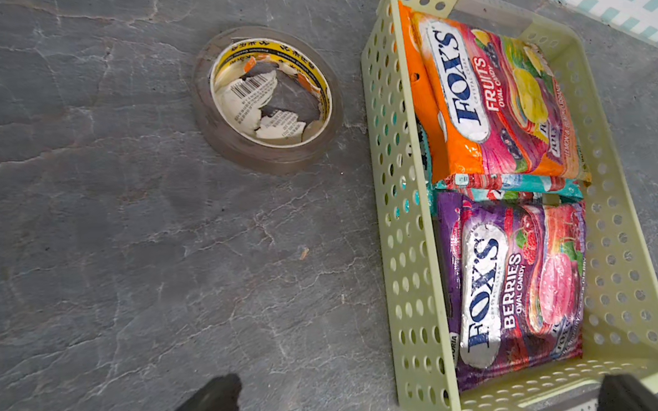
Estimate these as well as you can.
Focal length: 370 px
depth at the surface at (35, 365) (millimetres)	218
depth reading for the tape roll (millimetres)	270
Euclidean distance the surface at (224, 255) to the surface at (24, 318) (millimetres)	90
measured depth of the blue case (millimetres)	not in the image
